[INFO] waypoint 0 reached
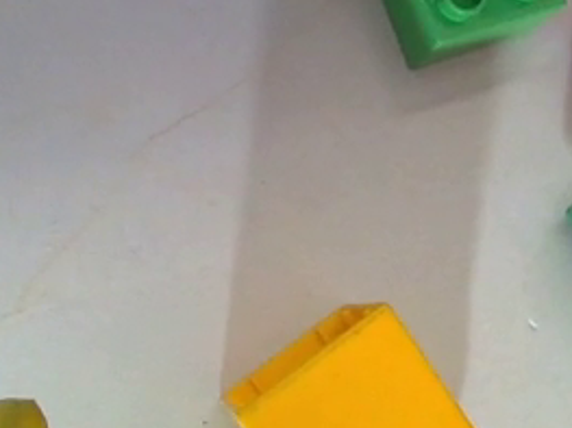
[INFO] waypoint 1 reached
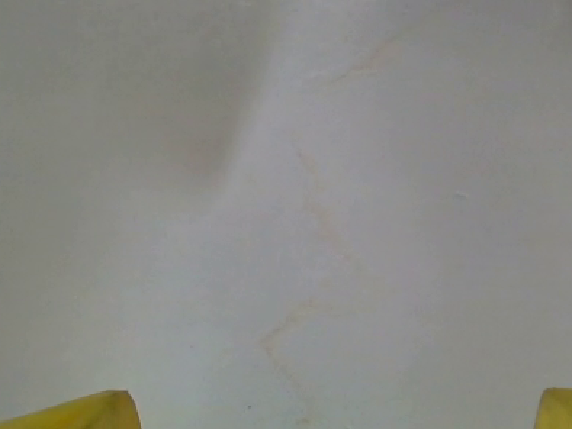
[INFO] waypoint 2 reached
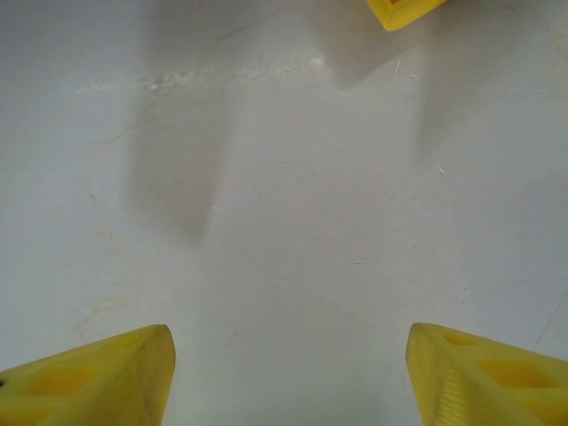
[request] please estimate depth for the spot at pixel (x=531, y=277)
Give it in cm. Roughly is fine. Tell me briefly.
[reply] Around 12 cm.
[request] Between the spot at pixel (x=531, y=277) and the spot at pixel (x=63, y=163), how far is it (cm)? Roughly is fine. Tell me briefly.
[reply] About 16 cm apart.
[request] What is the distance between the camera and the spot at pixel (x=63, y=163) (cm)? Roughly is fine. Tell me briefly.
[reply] Approximately 11 cm.
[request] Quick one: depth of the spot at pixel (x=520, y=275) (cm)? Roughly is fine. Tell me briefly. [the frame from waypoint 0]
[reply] Estimated at 19 cm.
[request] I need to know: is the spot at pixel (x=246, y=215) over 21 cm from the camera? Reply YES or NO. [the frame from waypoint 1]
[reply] NO
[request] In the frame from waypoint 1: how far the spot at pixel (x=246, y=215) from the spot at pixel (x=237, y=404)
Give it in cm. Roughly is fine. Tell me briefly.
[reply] Approximately 4 cm.
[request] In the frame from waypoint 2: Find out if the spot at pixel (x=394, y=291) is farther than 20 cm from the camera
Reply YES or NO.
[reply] NO
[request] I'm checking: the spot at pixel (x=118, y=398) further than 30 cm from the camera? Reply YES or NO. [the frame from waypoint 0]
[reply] NO
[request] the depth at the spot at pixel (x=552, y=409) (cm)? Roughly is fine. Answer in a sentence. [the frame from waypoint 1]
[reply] It's roughly 9 cm from the lens.
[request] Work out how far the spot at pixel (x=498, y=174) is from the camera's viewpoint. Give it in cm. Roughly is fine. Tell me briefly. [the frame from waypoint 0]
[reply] Somewhere near 19 cm.
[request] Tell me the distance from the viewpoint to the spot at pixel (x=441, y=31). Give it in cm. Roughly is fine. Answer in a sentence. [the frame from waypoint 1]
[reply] The spot at pixel (x=441, y=31) sits about 13 cm away.
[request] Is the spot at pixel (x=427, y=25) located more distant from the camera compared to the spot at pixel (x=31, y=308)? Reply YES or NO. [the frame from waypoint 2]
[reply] YES
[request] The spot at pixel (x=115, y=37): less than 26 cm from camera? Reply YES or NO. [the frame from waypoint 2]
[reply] YES
